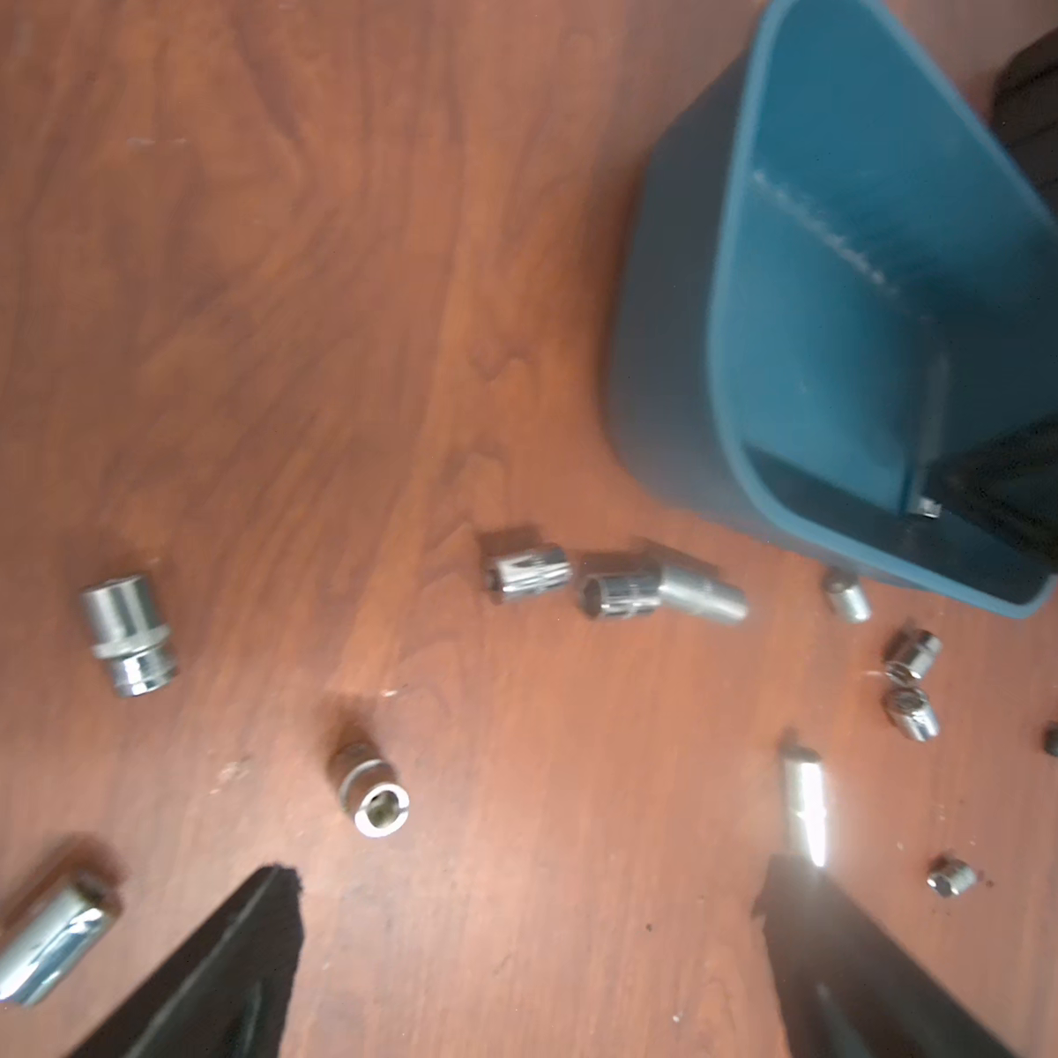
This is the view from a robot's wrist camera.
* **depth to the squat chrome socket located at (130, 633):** 140 millimetres
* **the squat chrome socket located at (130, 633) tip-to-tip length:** 26 millimetres
